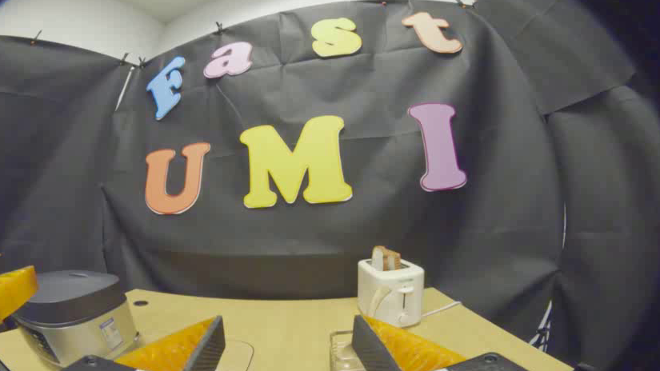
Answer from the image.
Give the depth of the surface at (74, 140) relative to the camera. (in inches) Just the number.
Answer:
27.7
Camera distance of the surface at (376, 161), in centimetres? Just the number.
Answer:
81.8
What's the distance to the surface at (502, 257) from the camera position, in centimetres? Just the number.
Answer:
70.2
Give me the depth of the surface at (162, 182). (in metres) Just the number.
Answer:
0.887
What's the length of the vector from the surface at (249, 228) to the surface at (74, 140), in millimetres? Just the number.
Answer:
903
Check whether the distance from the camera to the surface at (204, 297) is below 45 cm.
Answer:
no
